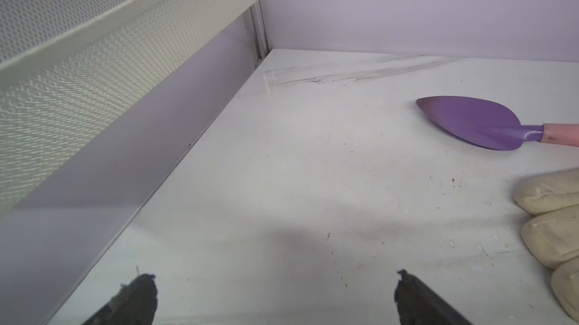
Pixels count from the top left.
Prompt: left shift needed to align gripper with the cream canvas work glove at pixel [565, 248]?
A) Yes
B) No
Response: B

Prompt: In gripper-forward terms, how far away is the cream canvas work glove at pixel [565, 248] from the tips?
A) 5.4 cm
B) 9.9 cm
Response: A

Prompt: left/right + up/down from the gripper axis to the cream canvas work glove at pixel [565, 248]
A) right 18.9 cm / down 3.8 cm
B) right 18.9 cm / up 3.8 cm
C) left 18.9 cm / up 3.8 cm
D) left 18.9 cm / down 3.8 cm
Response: A

